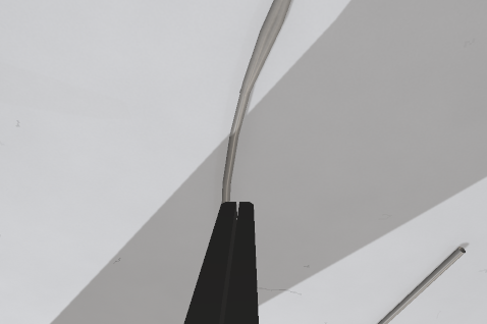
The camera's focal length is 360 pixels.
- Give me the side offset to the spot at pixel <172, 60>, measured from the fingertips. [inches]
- Left 0.9 in.
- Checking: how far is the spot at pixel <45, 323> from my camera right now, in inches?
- About 8.2 in.
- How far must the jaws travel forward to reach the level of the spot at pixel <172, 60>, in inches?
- About 1.2 in.
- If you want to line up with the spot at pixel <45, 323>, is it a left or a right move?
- Left.
